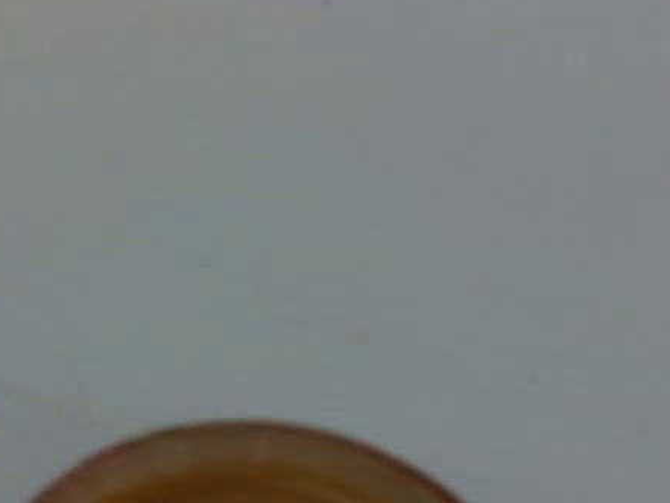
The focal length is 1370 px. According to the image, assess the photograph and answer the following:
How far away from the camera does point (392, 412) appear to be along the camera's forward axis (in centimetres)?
52.0

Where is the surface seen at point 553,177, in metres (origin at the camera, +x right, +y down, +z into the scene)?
(0.070, -0.024, 0.460)

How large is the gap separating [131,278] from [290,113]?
10.2cm

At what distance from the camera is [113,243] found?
532mm

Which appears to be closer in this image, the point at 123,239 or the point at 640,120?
the point at 640,120

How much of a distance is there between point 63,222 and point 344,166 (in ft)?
0.404

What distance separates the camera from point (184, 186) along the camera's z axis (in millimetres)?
510

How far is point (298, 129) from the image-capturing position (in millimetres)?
484

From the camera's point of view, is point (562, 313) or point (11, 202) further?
point (11, 202)

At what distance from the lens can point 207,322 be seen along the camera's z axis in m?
0.533

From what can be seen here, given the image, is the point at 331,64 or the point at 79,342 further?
the point at 79,342

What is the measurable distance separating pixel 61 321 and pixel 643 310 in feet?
0.759

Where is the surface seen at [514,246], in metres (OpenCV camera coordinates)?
(0.060, -0.001, 0.476)

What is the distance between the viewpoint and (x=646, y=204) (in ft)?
1.487

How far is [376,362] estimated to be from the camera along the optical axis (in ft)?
1.685

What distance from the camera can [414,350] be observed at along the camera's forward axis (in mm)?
506

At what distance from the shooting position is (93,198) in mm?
527

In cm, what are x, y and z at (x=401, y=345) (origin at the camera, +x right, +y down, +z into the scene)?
(2.4, 3.4, 50.7)

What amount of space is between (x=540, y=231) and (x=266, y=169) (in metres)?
0.098

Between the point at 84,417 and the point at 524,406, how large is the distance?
19.0cm

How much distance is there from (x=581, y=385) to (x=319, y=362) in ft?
0.316
